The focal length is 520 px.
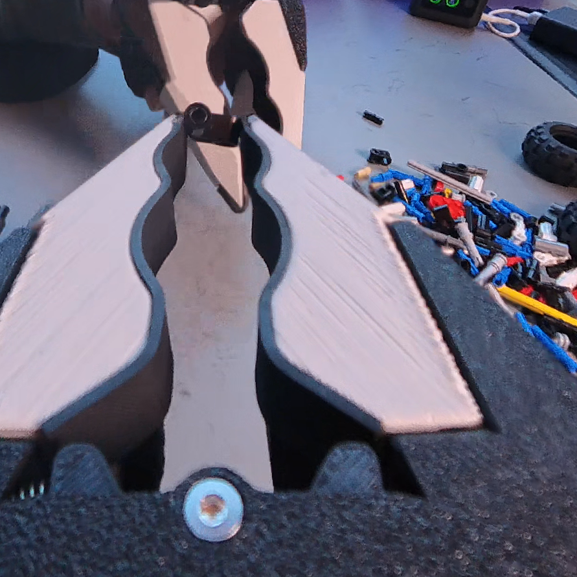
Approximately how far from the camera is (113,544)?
0.177ft

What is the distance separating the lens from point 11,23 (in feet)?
0.99

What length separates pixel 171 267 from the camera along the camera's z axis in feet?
0.86

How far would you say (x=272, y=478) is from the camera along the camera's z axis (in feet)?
0.70

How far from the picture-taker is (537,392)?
77 mm

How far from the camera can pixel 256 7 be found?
9.19 inches

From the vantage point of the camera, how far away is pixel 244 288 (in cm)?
26.5
